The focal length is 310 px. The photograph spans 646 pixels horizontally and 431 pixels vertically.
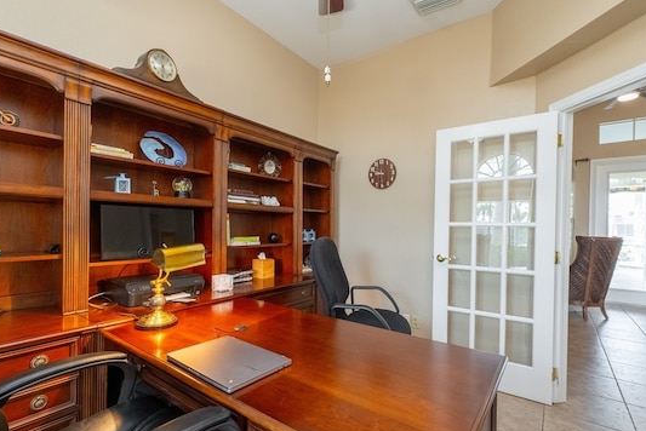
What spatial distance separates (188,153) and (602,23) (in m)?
2.74

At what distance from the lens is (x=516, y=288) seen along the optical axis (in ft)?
7.98

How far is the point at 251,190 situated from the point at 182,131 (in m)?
0.81

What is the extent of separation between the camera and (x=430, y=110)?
3082 mm

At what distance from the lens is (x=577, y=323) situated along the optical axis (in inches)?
157

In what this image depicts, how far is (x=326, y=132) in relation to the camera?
3.76m

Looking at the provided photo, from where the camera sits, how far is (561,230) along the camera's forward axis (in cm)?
228

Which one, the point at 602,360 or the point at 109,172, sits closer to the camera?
the point at 109,172

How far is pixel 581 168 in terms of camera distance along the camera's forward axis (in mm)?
5283

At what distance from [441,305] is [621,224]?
446 centimetres

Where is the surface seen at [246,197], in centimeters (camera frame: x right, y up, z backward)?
(-64, 14, -262)

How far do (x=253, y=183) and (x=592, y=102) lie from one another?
8.60 feet

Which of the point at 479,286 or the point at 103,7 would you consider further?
the point at 479,286

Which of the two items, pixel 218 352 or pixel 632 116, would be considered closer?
pixel 218 352

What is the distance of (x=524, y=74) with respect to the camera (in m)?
2.57

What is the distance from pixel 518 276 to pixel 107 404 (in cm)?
280

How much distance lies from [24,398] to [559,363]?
10.3ft

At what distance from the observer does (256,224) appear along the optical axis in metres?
3.03

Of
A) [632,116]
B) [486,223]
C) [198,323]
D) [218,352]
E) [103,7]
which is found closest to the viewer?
[218,352]

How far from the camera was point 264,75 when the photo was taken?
3.14 meters

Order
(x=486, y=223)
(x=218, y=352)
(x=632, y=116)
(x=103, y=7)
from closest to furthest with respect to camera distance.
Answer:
(x=218, y=352)
(x=103, y=7)
(x=486, y=223)
(x=632, y=116)

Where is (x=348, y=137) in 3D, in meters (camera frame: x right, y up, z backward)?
(0.28, 0.88, -3.58)

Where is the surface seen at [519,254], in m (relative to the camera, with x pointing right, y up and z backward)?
(1.53, -0.31, -2.43)
